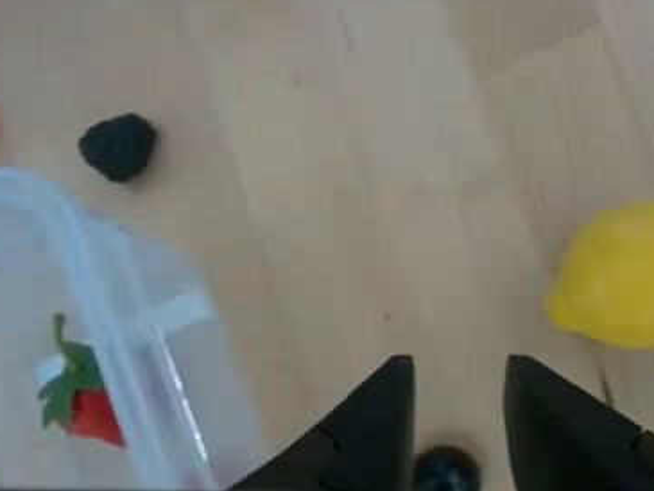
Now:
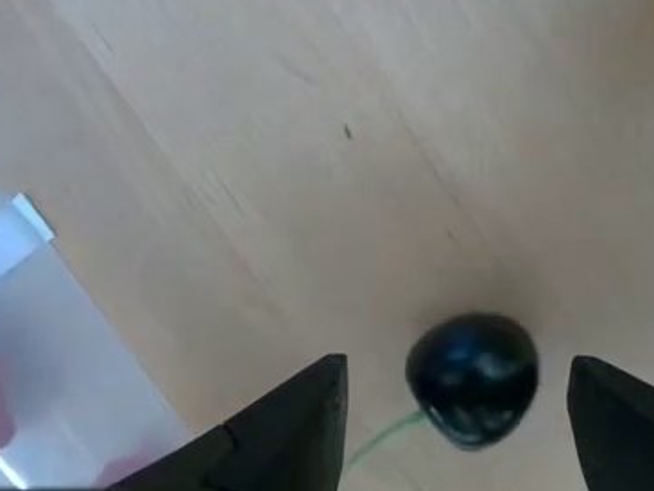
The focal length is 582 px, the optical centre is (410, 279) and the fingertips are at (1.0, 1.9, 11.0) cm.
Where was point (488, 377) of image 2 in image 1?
[452, 485]
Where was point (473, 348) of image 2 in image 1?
[447, 466]
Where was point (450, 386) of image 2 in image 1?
[430, 486]
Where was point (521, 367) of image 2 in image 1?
[471, 484]
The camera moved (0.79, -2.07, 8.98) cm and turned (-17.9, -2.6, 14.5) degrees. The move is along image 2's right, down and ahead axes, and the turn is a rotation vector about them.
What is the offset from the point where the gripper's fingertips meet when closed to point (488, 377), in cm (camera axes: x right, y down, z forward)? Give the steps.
In image 1: (452, 485)
Lens distortion: small
Corrected for the turn = (452, 485) rotated by (17.9, 2.6, -14.5) degrees = (501, 278)
Parallax in y = 278 - 377 = -99 px
Pixels from centre = 278 - 279 = -1 px
Depth = (focal length · move down - pixels from centre · move ahead) / parallax = (582 · (-2.07) - (-1) · 8.98) / (-99) = (-1204.74 - (-8.98)) / (-99) = -1195.76 / (-99) = 12.1 cm
Right of the camera = (x - centre x) · depth / focal length = (488 - 410) · 12.1 / 582 = 1.6 cm
Down from the camera = (y - centre y) · depth / focal length = (377 - 279) · 12.1 / 582 = 2.0 cm
From the fingertips = (right, down, depth) - fingertips = (1.6, 2.0, 12.1) - (1.0, 1.9, 11.0) = (0.6, 0.1, 1.1) cm
Between the fingers? maybe
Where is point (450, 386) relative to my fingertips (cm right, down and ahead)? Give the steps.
In image 1: (430, 486)
Lens distortion: small
Corrected for the turn = (430, 486) rotated by (17.9, 2.6, -14.5) degrees = (481, 284)
Parallax in y = 284 - 386 = -102 px
Pixels from centre = 284 - 279 = 5 px
Depth = (focal length · move down - pixels from centre · move ahead) / parallax = (582 · (-2.07) - 5 · 8.98) / (-102) = (-1204.74 - 44.9) / (-102) = -1249.64 / (-102) = 12.3 cm
Right of the camera = (x - centre x) · depth / focal length = (450 - 410) · 12.3 / 582 = 0.8 cm
Down from the camera = (y - centre y) · depth / focal length = (386 - 279) · 12.3 / 582 = 2.3 cm
From the fingertips = (right, down, depth) - fingertips = (0.8, 2.3, 12.3) - (1.0, 1.9, 11.0) = (-0.2, 0.4, 1.3) cm
Between the fingers? maybe
